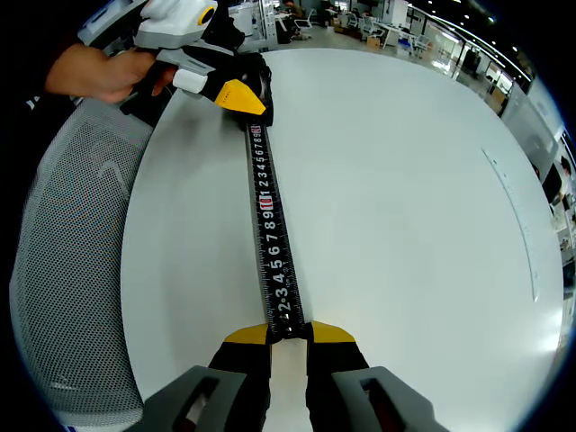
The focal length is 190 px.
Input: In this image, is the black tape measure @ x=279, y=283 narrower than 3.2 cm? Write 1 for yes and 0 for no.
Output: 1
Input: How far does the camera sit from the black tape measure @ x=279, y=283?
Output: 116 mm
